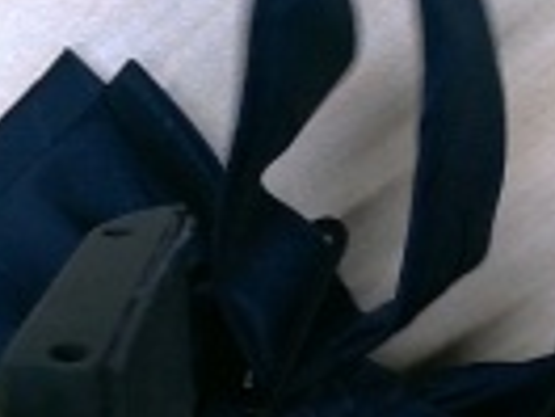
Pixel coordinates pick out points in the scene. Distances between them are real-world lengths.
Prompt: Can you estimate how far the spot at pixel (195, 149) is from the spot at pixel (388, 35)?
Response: 3.6cm

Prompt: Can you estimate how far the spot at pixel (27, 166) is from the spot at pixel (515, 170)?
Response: 6.4cm

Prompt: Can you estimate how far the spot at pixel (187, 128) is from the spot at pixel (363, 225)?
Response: 2.9cm

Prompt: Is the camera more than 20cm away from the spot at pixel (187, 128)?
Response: no

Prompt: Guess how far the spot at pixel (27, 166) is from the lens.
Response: 11.5cm

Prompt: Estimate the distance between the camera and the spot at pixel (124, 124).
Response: 11.5cm

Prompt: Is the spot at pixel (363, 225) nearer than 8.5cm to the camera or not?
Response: no

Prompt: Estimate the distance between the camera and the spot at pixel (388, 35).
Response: 12.8cm

